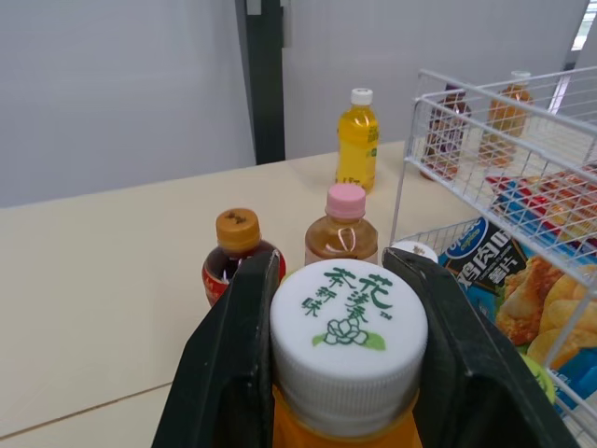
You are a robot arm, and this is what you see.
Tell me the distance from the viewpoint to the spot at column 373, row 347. Depth: 6.4 cm.
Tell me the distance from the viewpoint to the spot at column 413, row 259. Depth: 8.4 cm.
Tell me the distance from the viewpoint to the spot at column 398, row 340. Depth: 6.5 cm.
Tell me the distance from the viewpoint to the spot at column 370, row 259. Depth: 28.7 cm.
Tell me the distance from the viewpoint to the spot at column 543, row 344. Depth: 27.3 cm.
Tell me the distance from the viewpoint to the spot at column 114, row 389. Depth: 31.2 cm.
